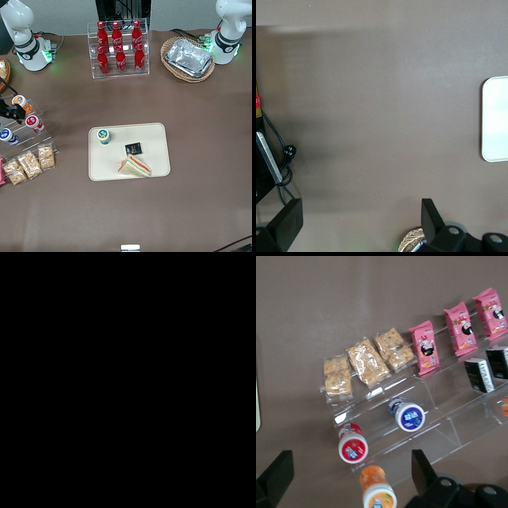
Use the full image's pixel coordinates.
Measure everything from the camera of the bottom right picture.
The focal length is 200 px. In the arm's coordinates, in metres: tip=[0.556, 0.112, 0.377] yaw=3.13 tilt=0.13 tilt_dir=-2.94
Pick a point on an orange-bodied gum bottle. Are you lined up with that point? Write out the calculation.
Orange-bodied gum bottle: pixel (378, 491)
Spot straight below the gripper: (346, 391)
Gap right in the image ≈ 0.045 m
Gap up in the image ≈ -0.142 m
Image right, in the arm's axes = (cos(yaw), sin(yaw)) = (cos(3.13), sin(3.13)) = (-1.000, 0.012)
Image up, in the arm's axes = (-sin(yaw), cos(yaw)) = (-0.012, -1.000)
Move = gap right · image right + gap up · image up = 0.045 · (-1.000, 0.012) + (-0.142) · (-0.012, -1.000) = (-0.043, 0.143) m
New position = tip + move = (0.556, 0.112) + (-0.043, 0.143) = (0.513, 0.255) m
Length of the move = √((-0.043)² + 0.143²) = 0.149 m
Lined up (within 0.02 m)? 0.149 ≥ 0.02, so no
